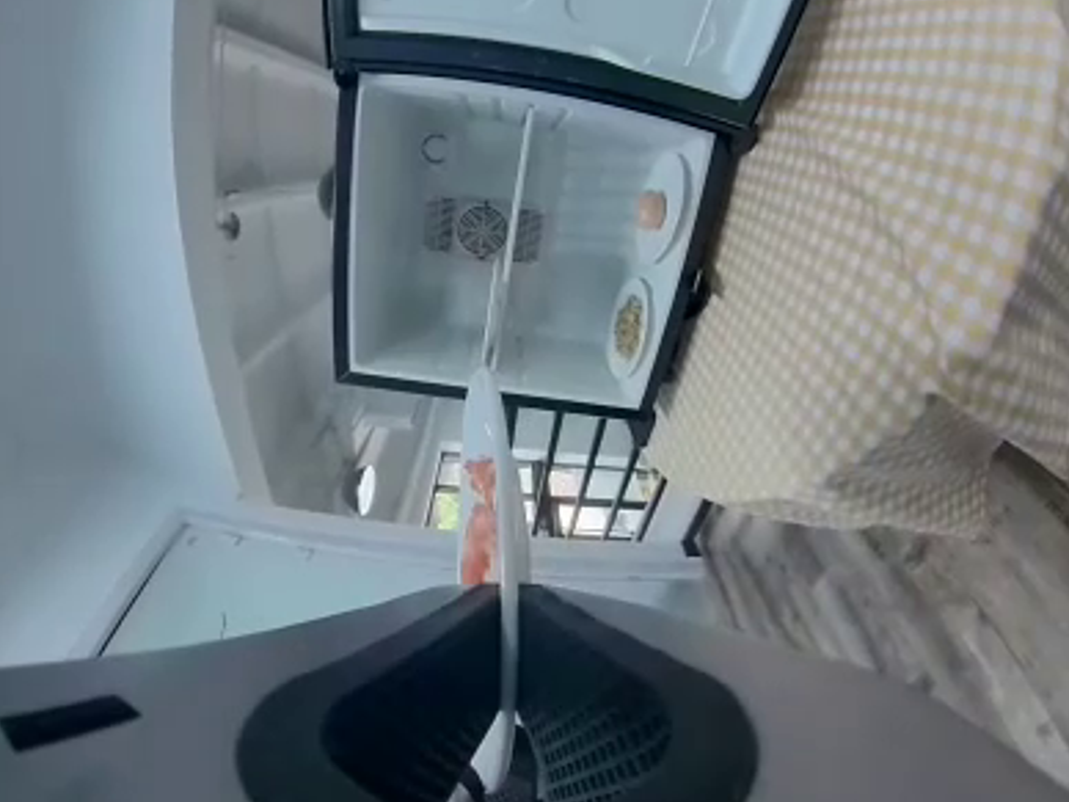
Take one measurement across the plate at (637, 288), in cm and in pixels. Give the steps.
True span ≈ 15.0 cm
Edge pixels: (618, 379), (642, 282)
Span in the image = √((642 - 618)² + (379 - 282)²) = 100 px
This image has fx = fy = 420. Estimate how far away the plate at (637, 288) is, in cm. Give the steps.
Distance = focal length × true span / span in the image = 420 × 15.0 / 100 = 63.0 cm
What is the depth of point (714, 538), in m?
1.771
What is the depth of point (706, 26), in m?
0.292
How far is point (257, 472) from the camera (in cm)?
192.0
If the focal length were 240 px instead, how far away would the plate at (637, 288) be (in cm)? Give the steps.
Distance = focal length × true span / span in the image = 240 × 15.0 / 100 = 36.0 cm
